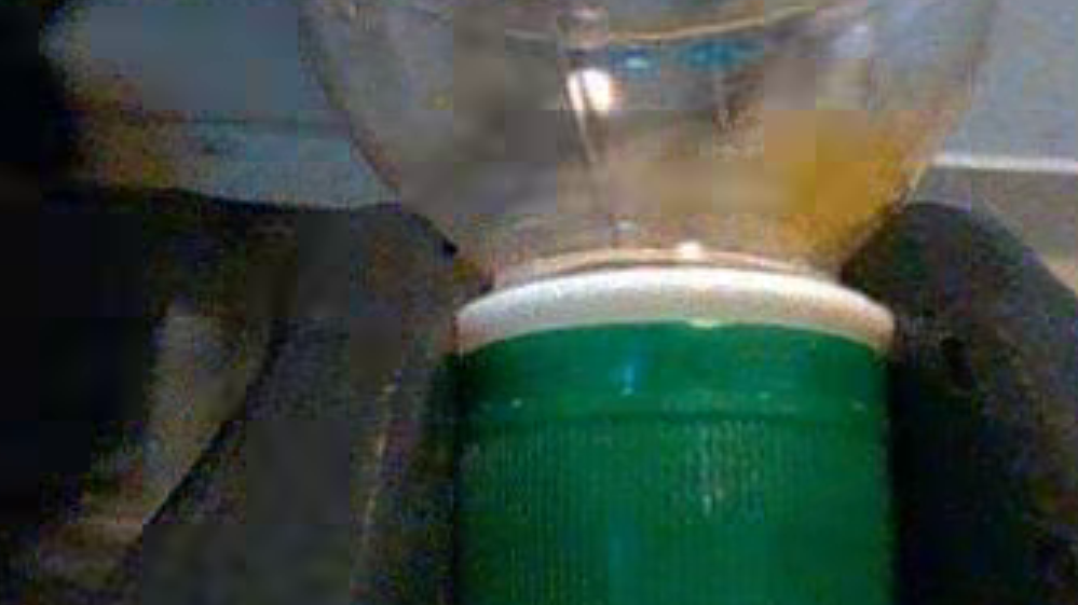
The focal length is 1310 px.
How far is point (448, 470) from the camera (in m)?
0.076
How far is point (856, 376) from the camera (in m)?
0.078
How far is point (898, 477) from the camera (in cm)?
8.1
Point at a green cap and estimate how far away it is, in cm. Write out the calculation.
Position in the image: (668, 483)
Opposite edges: (461, 488), (888, 488)
Size in the image = 888 - 461 = 427 px
Physical size ≈ 2.5 cm
Distance = focal length · physical size / size in the image = 1310 · 2.5 / 427 = 7.7 cm
